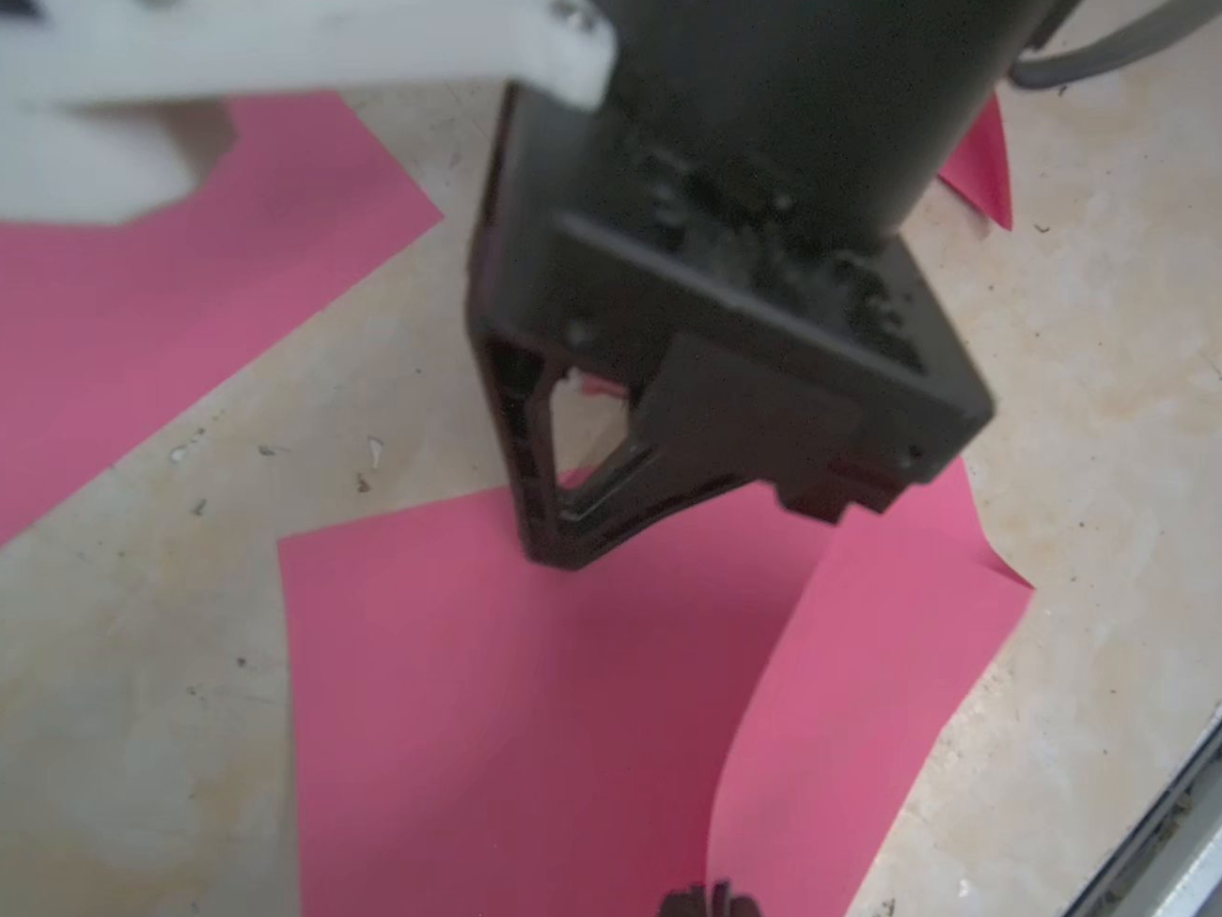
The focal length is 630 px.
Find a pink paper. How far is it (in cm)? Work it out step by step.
Position in the image: (520, 706)
Endpoints: (298, 802), (920, 764)
Apparent size = √((920 - 298)² + (802 - 764)²) = 623 px
True size ≈ 15.3 cm
Distance = focal length · true size / apparent size = 630 · 15.3 / 623 = 15.5 cm
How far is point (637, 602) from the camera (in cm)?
16.1
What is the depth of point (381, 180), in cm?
17.5
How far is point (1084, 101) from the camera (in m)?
0.215
